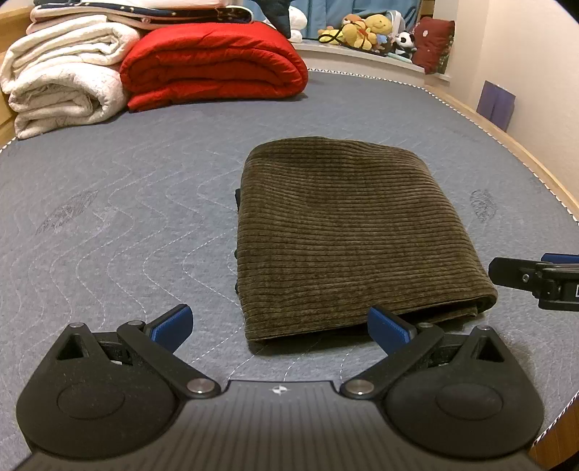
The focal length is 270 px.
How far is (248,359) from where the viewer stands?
0.233 m

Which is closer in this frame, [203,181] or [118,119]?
[203,181]

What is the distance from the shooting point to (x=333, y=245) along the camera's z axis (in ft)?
0.865

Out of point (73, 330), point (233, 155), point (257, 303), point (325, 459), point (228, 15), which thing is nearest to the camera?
point (325, 459)

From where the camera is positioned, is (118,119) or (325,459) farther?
(118,119)

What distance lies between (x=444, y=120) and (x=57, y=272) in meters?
1.242

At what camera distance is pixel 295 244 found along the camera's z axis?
25.7 centimetres

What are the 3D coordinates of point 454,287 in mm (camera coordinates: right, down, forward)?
(168, 44, 221)

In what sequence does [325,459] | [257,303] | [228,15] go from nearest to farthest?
[325,459]
[257,303]
[228,15]

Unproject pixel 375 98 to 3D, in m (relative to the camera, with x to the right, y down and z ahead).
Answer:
(0.367, -0.565, 0.907)

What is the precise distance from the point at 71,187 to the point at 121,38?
54.8cm

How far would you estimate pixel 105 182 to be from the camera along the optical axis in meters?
0.424

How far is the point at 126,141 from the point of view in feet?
1.812

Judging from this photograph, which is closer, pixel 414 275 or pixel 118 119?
pixel 414 275

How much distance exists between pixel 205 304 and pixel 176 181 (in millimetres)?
253

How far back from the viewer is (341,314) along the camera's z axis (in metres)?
0.217

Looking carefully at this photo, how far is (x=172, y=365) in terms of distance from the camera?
0.226 feet

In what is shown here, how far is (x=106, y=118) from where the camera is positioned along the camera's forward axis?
657 mm

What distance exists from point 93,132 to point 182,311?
31.17 inches

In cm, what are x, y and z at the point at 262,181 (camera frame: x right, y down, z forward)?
(-2.3, -6.8, 29.8)

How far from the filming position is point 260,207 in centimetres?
27.1

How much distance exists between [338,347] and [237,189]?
0.833ft

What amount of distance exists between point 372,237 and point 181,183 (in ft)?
1.055
